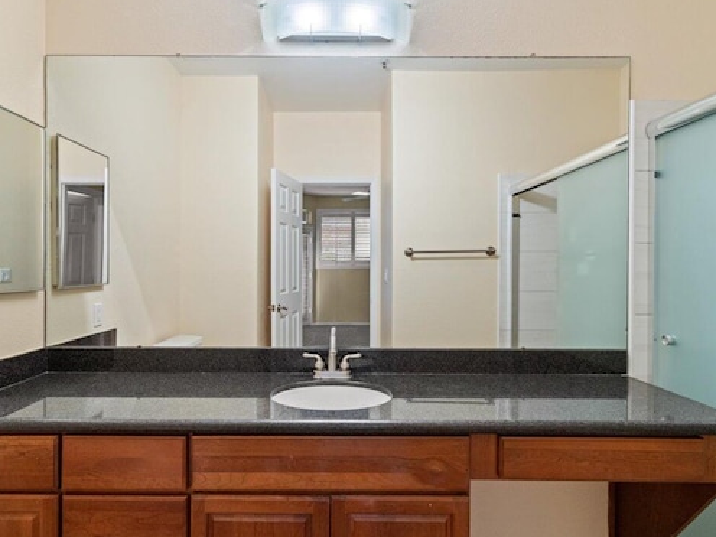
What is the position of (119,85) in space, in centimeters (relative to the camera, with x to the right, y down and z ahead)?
(-86, -66, 194)

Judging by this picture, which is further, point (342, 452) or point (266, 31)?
point (266, 31)

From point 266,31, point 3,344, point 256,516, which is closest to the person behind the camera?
point 256,516

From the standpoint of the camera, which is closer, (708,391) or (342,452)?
(342,452)

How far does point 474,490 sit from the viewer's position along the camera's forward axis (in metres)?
2.05

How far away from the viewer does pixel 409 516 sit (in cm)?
139

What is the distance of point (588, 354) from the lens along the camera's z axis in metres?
1.97

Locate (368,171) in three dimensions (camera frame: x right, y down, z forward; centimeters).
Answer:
(4, -36, 201)

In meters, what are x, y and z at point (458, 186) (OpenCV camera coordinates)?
(0.36, -0.29, 1.99)

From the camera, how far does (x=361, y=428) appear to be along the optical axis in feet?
4.49

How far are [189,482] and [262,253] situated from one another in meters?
0.86

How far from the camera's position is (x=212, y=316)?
1.97 m

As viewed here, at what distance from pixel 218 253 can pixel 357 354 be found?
24.4 inches

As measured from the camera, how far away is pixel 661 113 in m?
1.97

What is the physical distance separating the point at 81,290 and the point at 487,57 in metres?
1.68

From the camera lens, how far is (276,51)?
1.96m

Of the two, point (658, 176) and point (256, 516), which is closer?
point (256, 516)

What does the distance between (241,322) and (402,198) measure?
0.74 meters

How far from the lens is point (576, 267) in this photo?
2.06 metres

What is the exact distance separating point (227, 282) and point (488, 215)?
98 cm

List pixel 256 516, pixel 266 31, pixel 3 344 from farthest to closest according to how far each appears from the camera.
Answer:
pixel 266 31 > pixel 3 344 > pixel 256 516

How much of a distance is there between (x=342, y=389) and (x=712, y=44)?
69.5 inches

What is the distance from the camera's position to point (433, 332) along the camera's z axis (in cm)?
197
